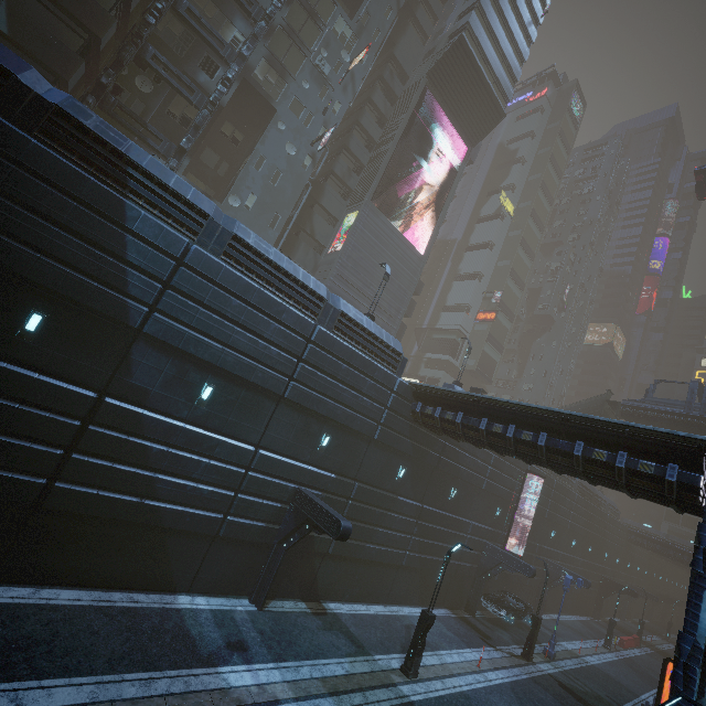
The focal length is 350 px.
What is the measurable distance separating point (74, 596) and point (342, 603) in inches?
481

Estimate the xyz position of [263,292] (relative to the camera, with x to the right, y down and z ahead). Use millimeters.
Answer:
(-3673, -2456, 14422)

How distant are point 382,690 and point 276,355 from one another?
13281 millimetres

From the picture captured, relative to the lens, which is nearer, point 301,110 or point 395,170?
point 301,110

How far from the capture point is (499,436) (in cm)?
1606

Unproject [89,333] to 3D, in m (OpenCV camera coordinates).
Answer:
(-8.38, -0.62, 11.25)

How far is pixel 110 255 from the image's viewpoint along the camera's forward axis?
11430 mm

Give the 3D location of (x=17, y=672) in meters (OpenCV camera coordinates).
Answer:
(-7.78, 7.40, 8.18)

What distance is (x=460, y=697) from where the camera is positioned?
14.7 m

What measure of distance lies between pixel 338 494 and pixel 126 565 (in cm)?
894

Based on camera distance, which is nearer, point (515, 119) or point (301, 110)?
point (301, 110)

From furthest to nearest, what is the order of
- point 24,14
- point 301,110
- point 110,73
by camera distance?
point 301,110
point 110,73
point 24,14

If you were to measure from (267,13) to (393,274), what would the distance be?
2085cm

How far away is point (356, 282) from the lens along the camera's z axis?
3120cm

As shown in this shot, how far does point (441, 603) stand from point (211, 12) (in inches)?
1697

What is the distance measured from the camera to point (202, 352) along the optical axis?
13164 millimetres

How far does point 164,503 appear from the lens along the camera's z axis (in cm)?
1284

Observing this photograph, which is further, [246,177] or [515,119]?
[515,119]

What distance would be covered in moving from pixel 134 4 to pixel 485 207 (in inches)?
2219

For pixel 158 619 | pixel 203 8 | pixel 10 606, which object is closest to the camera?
pixel 10 606

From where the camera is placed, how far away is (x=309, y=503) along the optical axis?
15055 mm

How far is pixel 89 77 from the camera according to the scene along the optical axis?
20.3 metres

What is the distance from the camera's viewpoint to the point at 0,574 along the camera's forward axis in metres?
10.4
